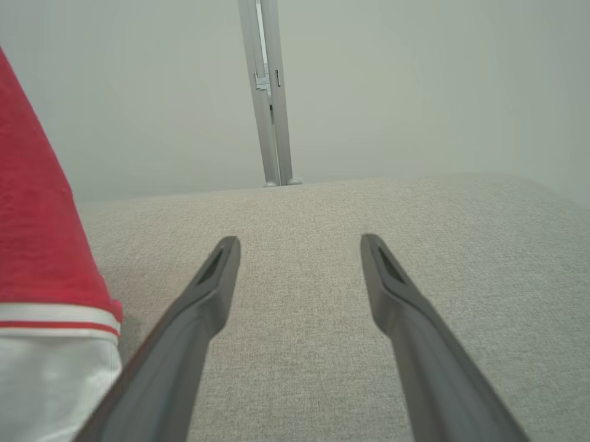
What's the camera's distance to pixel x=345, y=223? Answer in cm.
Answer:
approx. 35.0cm
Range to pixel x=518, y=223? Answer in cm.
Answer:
approx. 33.3cm
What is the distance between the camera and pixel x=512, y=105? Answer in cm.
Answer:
approx. 70.6cm
